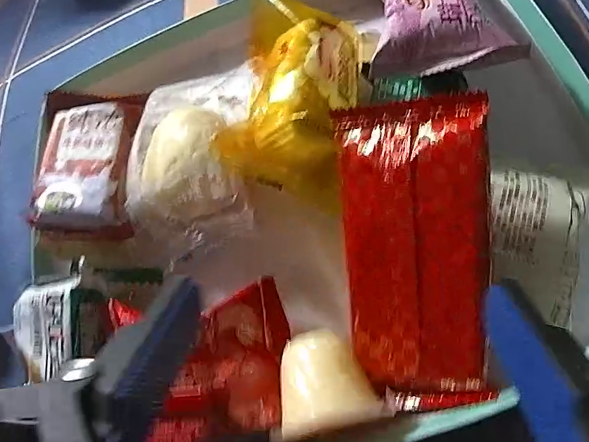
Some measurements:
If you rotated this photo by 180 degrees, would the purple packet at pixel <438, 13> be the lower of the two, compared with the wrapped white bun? Yes
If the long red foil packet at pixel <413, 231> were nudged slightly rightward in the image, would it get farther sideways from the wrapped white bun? Yes
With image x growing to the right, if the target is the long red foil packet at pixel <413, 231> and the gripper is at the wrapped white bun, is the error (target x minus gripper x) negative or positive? Positive
